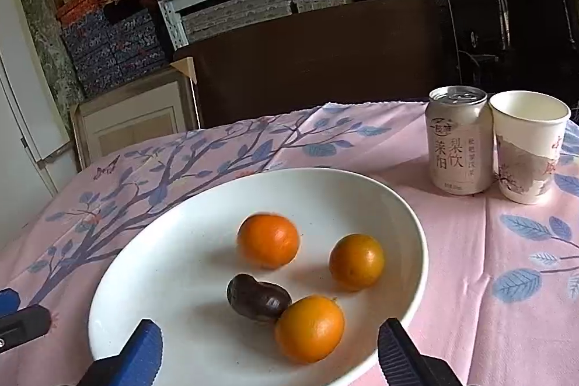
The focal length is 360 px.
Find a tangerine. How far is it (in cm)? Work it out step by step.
Pixel: (267, 237)
Endpoints: (240, 226), (296, 253)
Span in the image = sqrt((296 - 240)**2 + (253 - 226)**2) = 62 px
Physical span ~ 4.6 cm
Distance from the camera = focal length * physical span / span in the image = 360 * 4.6 / 62 = 26.7 cm
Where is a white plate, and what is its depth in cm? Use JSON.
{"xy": [225, 372], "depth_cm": 21.5}
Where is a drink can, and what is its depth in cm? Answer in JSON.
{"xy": [459, 116], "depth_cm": 25.6}
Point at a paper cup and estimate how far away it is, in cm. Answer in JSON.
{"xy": [530, 121], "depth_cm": 20.8}
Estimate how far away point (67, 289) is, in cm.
34.9
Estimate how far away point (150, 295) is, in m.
0.297
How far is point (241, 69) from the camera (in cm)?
111.8
